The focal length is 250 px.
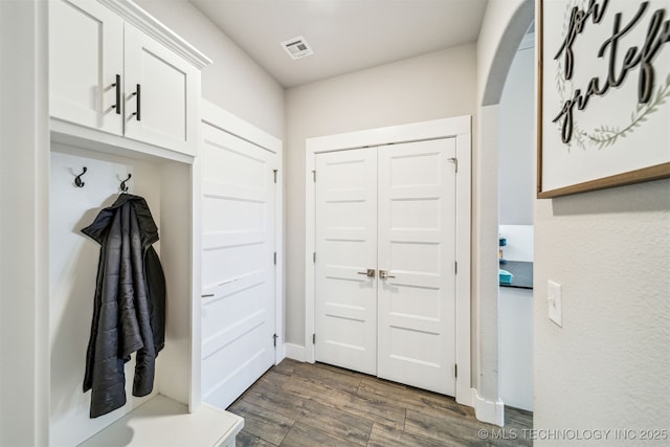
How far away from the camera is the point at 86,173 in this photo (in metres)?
1.10

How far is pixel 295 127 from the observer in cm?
248

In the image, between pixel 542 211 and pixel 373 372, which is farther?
pixel 373 372

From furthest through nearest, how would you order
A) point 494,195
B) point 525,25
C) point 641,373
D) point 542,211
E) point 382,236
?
point 382,236
point 494,195
point 525,25
point 542,211
point 641,373

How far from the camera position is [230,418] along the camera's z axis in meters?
1.22

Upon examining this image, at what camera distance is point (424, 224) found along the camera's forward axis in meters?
2.02

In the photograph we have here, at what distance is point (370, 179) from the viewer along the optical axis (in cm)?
218

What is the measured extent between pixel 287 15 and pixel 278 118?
2.90 feet

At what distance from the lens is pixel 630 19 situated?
0.41 metres

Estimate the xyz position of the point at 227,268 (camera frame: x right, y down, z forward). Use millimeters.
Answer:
(-798, 335, 1826)

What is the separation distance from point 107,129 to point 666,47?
1.43 m

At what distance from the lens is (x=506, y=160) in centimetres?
236

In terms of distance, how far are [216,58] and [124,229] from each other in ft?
4.43

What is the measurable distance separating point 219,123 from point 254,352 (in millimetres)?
1855

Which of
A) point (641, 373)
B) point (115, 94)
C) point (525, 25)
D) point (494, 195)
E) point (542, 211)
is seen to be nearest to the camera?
point (641, 373)

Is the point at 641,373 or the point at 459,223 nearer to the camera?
the point at 641,373

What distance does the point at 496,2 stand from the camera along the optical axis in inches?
52.1

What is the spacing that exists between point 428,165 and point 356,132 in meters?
0.70

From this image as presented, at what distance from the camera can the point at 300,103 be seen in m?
2.46

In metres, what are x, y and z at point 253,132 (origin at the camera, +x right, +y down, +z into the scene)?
(-0.68, -0.76, 2.06)

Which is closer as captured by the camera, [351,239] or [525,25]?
[525,25]

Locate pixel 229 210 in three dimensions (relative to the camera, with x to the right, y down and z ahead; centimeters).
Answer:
(-79, -9, 184)

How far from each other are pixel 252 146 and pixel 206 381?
177cm
